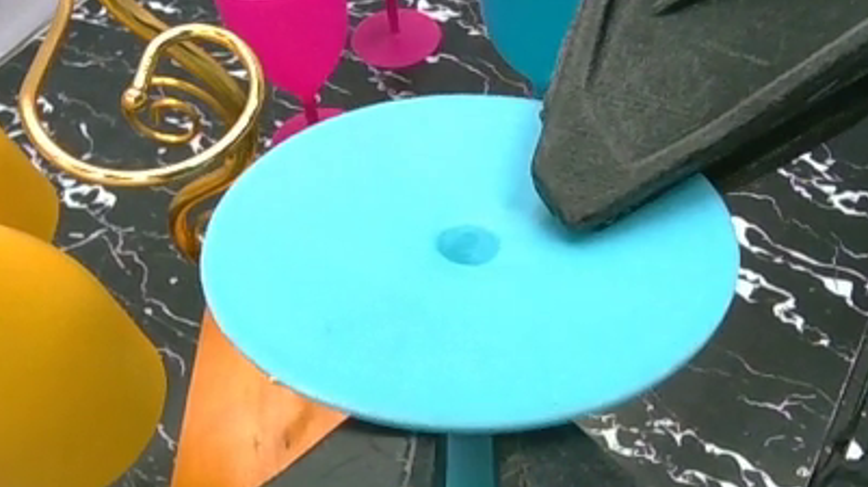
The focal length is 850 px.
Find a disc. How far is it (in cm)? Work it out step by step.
Location: (390, 267)
Edges: (202, 264), (737, 264)
Size in the image = 737 - 202 = 535 px
Real size ≈ 7.1 cm
Depth = focal length · real size / size in the image = 850 · 7.1 / 535 = 11.3 cm
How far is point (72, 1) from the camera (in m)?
0.246
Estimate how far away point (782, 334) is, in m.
0.530
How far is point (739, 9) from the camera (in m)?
0.127
